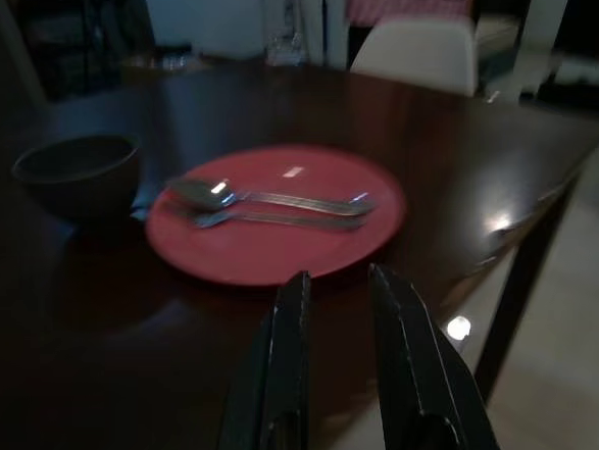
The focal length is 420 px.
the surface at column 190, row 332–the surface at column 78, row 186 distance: 0.179 metres
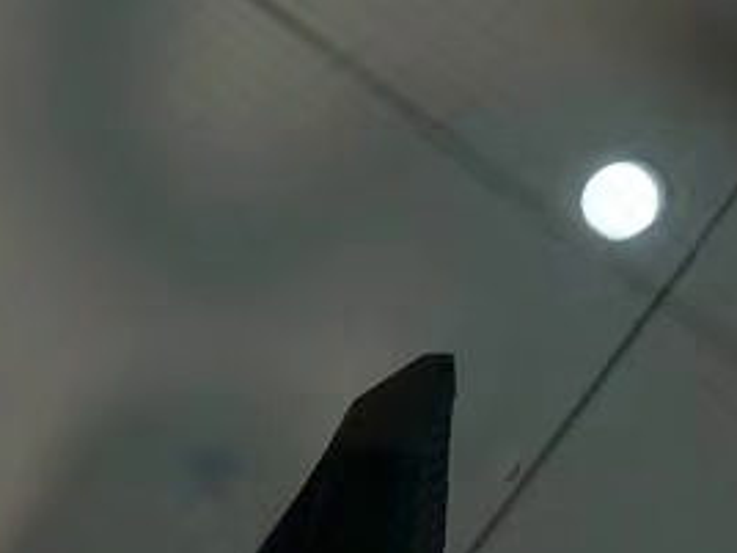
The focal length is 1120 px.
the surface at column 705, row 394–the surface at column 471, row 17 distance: 0.282 metres
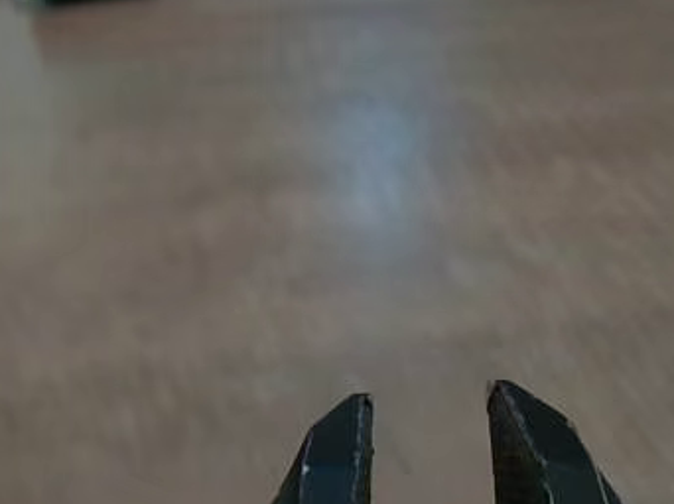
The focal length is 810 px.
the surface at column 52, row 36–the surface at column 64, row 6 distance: 0.054 metres
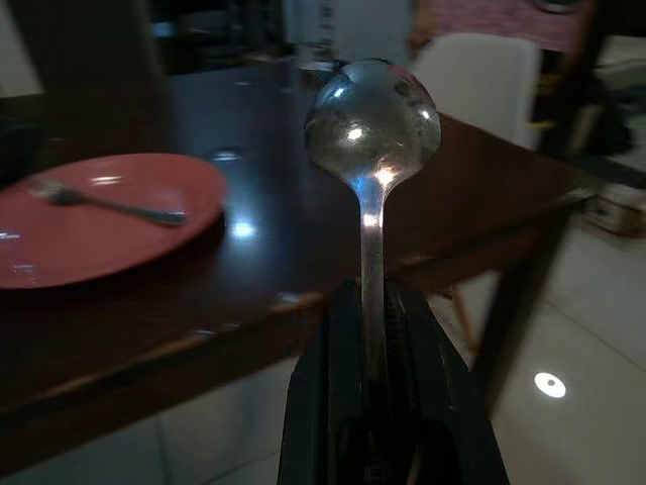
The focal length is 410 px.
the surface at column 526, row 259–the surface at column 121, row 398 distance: 0.410 metres
